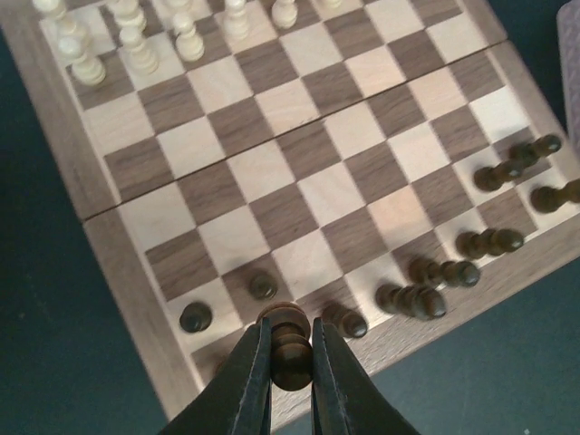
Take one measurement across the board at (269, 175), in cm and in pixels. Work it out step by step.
True size ≈ 29.0 cm
Opposite edges: (82, 217), (549, 114)
Apparent size = √((549 − 82)² + (217 − 114)²) = 478 px
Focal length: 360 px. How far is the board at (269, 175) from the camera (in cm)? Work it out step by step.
Depth = focal length × true size ÷ apparent size = 360 × 29.0 ÷ 478 = 21.8 cm
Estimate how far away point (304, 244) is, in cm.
19.9
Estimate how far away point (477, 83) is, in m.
0.226
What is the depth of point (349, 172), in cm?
20.8
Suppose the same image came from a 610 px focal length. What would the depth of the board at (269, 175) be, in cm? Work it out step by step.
Depth = focal length × true size ÷ apparent size = 610 × 29.0 ÷ 478 = 37.0 cm
